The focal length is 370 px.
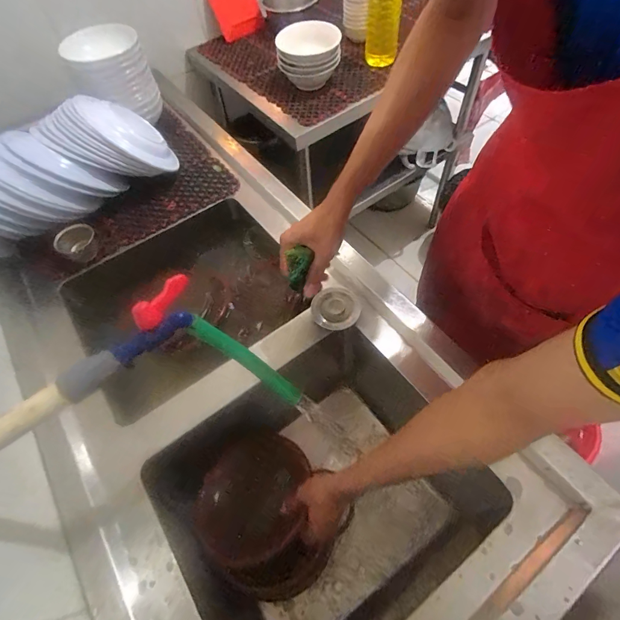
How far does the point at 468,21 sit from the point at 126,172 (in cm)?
70.5

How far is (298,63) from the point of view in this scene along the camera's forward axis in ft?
3.11

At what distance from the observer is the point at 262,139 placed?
144.3 centimetres

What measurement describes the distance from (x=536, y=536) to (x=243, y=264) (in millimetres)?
673

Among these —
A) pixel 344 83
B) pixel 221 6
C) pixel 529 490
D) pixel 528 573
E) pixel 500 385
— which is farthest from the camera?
pixel 221 6

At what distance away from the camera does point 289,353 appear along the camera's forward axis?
2.037 ft

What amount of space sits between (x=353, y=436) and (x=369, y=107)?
887 mm

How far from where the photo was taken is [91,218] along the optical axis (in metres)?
0.77

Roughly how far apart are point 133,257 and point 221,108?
2.910ft

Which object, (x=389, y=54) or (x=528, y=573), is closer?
(x=528, y=573)

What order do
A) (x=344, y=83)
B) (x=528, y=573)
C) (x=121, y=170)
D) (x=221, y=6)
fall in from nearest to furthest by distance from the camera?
1. (x=528, y=573)
2. (x=121, y=170)
3. (x=344, y=83)
4. (x=221, y=6)

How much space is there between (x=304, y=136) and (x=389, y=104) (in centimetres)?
52.5

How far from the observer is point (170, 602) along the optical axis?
1.505 feet

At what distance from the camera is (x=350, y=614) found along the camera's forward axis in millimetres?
645

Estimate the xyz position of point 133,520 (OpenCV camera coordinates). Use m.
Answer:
(-0.242, 0.289, 0.508)

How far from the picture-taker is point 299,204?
83.8 centimetres

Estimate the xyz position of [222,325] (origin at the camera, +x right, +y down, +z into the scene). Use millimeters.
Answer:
(-173, 30, 729)

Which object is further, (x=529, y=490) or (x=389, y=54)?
(x=389, y=54)

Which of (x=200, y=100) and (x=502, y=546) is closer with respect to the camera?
(x=502, y=546)

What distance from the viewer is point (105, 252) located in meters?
0.77

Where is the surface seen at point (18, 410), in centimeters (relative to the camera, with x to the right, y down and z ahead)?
(-25.6, 8.9, 32.5)

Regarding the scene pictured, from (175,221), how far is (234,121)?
80.9 cm

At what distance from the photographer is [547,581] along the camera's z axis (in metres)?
0.43
